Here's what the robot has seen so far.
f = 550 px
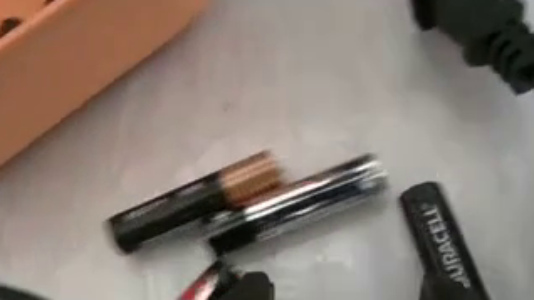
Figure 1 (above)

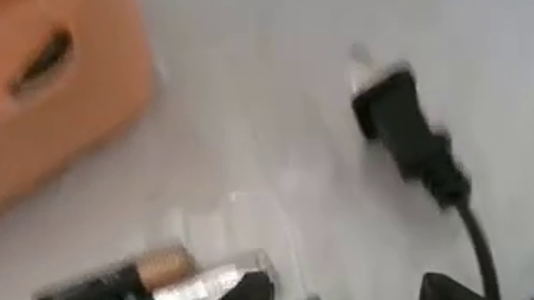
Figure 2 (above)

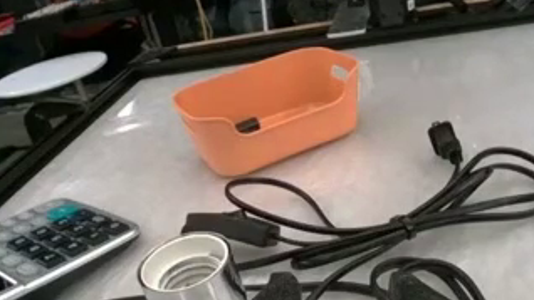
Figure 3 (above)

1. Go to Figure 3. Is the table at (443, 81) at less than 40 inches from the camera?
yep
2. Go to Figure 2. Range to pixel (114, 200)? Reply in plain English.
Roughly 6.8 inches.
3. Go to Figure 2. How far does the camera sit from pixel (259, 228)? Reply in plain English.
That's 6.3 inches.
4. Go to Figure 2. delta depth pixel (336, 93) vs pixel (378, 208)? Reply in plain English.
1.1 inches more distance.
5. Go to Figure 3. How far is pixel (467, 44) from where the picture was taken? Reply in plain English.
Pixel (467, 44) sits about 25.0 inches away.
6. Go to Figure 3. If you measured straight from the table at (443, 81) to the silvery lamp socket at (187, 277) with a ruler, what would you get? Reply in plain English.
15.6 inches
